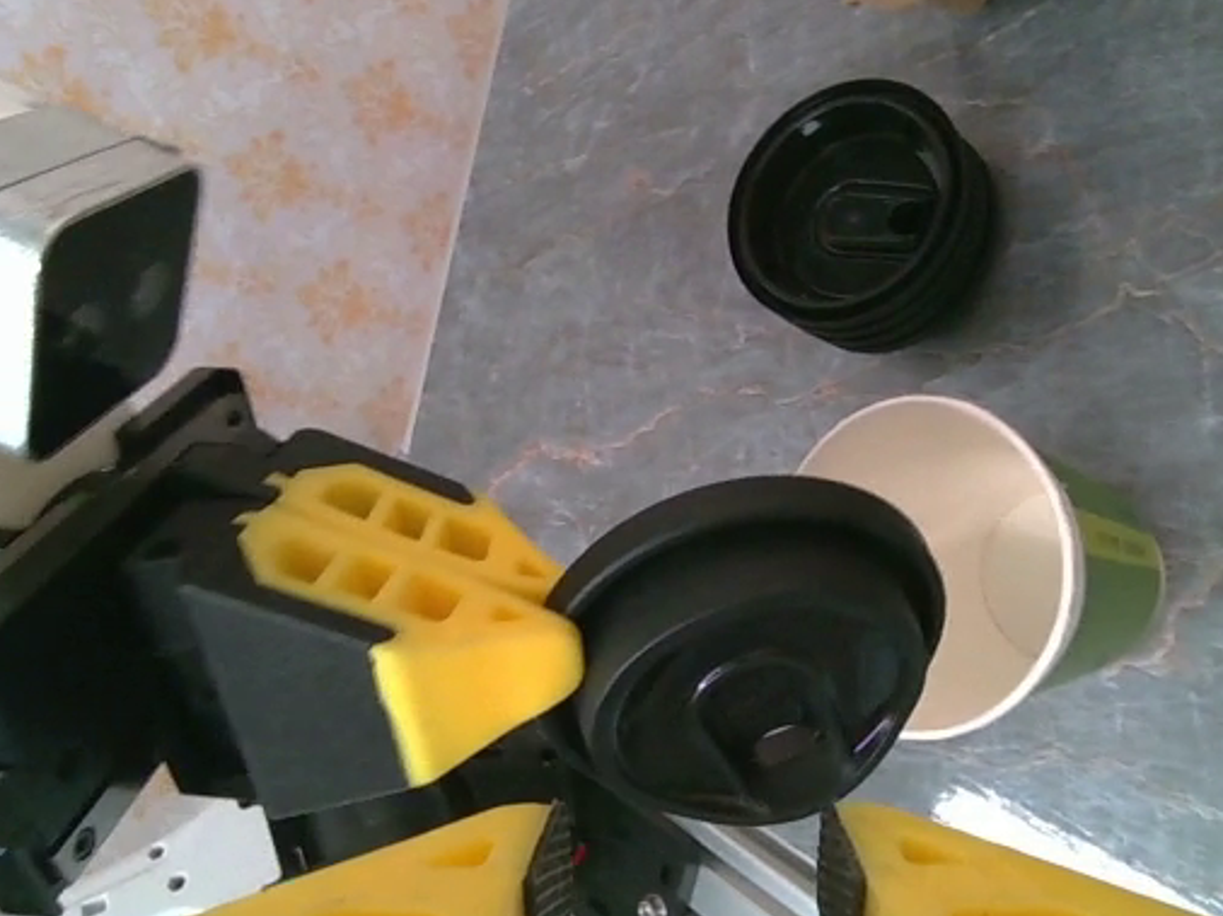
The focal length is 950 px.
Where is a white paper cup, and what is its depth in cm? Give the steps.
Location: (1071, 619)
Opposite edges: (935, 397), (1046, 683)
Size in pixels = sqrt((1046 - 935)^2 + (683 - 397)^2) = 307 px
Physical size: about 7.5 cm
Distance = focal length * physical size / size in pixels = 950 * 7.5 / 307 = 23.2 cm
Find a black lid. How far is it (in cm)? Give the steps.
Location: (861, 201)
Opposite edges: (786, 315), (941, 115)
Size in pixels = sqrt((941 - 786)^2 + (315 - 115)^2) = 253 px
Physical size: about 8.5 cm
Distance = focal length * physical size / size in pixels = 950 * 8.5 / 253 = 31.9 cm
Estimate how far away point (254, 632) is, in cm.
15.7
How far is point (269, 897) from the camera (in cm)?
7.2
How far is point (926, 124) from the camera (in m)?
0.320
